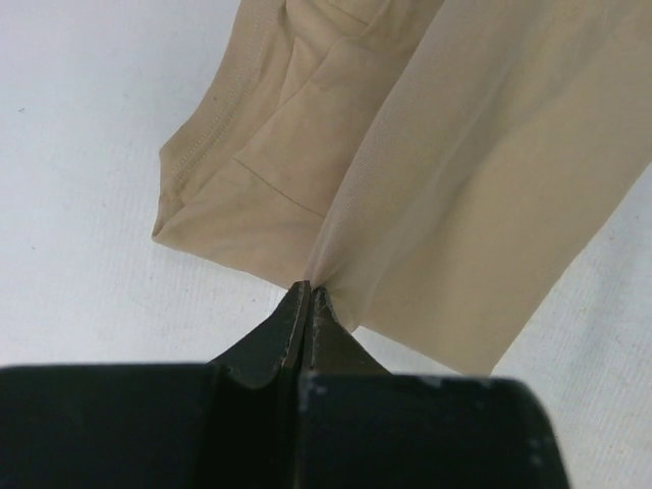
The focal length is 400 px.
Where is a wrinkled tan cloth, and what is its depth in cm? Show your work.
Position in the image: (505, 143)
Endpoints: (162, 186), (630, 186)
Size in the image = 630 - 162 = 468 px
True size ≈ 29.7 cm
Distance from the camera = focal length * true size / size in the image = 400 * 29.7 / 468 = 25.4 cm
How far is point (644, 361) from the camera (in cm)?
27.0
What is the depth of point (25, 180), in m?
0.292
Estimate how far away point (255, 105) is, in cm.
25.9
